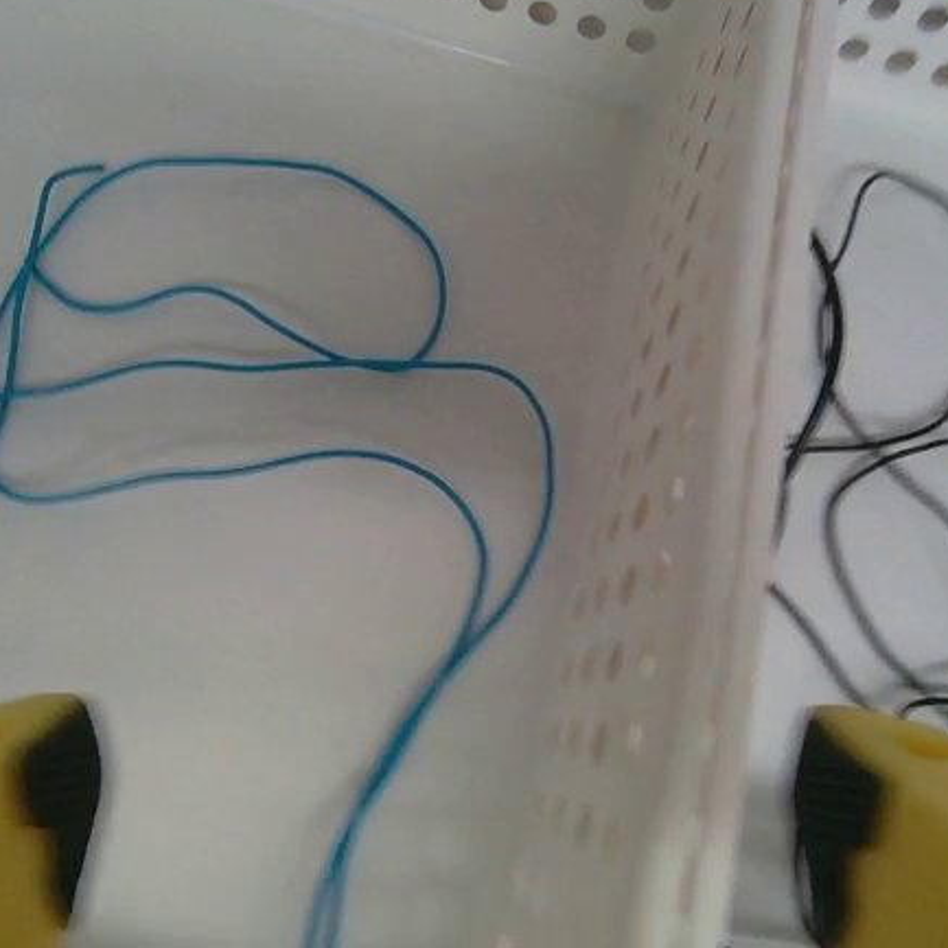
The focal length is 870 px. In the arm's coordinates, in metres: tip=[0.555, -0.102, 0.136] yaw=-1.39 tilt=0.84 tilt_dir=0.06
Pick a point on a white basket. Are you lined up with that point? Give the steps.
White basket: pixel (576, 82)
Spot straight below the gripper: (377, 756)
Offset right in the image ≈ 0.052 m
Offset up in the image ≈ 0.192 m
Image right, in the arm's axes = (cos(yaw), sin(yaw)) = (cos(-1.39), sin(-1.39)) = (0.180, -0.984)
Image up, in the arm's axes = (-sin(yaw), cos(yaw)) = (0.984, 0.180)
Move = offset right × image right + offset up × image up = 0.052 × (0.180, -0.984) + 0.192 × (0.984, 0.180) = (0.198, -0.017) m
Target = tip + move = (0.555, -0.102) + (0.198, -0.017) = (0.753, -0.119) m
Length of the move = √(0.198² + (-0.017)²) = 0.199 m
Lined up (within 0.02 m)? 0.199 ≥ 0.02, so no
